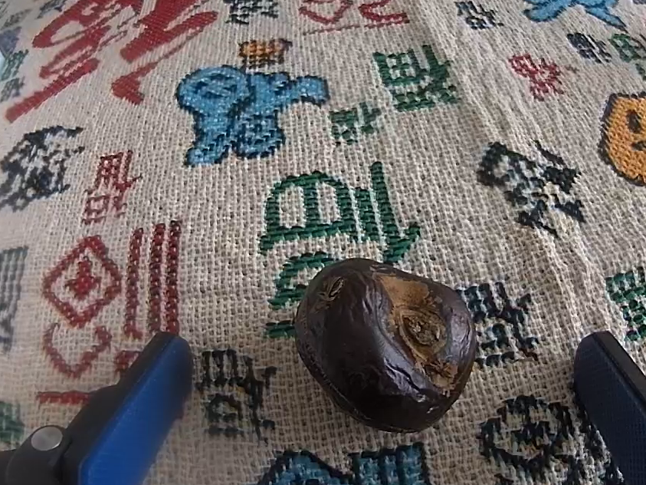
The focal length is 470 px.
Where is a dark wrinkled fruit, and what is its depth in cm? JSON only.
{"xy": [386, 344], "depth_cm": 8.5}
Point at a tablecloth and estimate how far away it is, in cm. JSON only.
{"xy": [461, 66], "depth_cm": 17.5}
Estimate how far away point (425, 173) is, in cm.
14.7
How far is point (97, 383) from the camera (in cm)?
10.6
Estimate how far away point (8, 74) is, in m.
0.20
